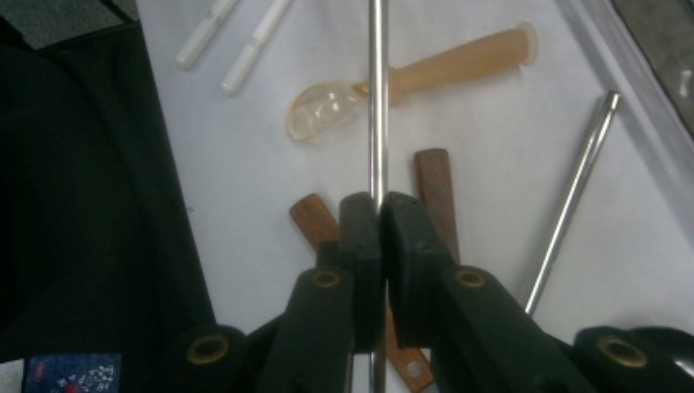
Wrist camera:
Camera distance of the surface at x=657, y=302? 159 millimetres
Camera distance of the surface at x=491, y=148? 177 millimetres
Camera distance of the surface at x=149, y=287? 202 millimetres
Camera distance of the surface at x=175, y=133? 188 millimetres
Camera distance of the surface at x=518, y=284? 164 millimetres
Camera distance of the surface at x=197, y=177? 183 millimetres
